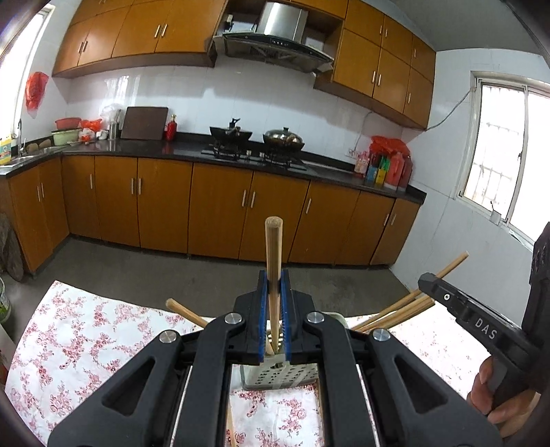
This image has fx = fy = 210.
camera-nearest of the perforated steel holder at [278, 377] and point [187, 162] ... perforated steel holder at [278, 377]
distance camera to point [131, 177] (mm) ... 1127
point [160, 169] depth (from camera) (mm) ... 1154
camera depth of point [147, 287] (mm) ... 1122
